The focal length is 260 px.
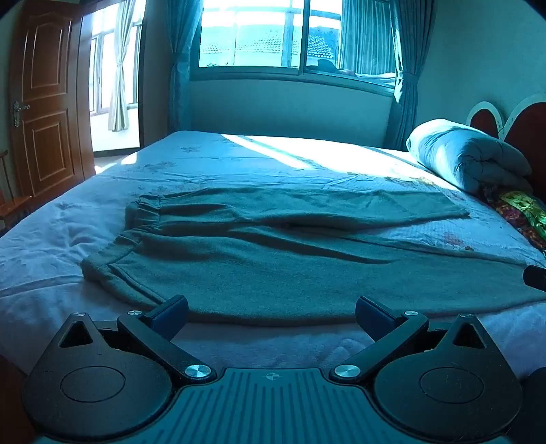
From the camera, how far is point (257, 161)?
0.877 metres

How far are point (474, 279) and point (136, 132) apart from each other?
3951mm

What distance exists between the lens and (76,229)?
0.418 m

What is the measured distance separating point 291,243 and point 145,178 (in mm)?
535

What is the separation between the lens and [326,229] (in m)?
0.459

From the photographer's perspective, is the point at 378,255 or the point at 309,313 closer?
the point at 309,313

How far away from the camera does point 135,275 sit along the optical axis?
316 millimetres

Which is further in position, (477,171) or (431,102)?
(431,102)

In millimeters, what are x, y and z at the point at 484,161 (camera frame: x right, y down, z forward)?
(915, -334, 788)

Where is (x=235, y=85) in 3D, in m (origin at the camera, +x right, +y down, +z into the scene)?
(-0.280, -1.138, 1.660)

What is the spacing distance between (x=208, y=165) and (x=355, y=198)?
1.630ft

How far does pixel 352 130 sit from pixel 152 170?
63.89 inches

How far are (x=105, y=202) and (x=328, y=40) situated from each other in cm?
213.1

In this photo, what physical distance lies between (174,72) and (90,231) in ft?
5.239

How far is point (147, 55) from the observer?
4.800 feet

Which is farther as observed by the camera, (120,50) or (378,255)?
(120,50)

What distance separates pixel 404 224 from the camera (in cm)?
52.1

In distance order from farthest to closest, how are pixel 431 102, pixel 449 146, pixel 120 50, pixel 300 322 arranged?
pixel 120 50
pixel 431 102
pixel 449 146
pixel 300 322

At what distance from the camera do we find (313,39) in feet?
5.414

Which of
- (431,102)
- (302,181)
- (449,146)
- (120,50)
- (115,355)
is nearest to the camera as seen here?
(115,355)

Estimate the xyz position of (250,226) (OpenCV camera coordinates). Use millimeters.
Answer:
(-39, -20, 438)

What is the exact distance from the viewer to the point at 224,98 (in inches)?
66.77

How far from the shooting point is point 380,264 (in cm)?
38.5
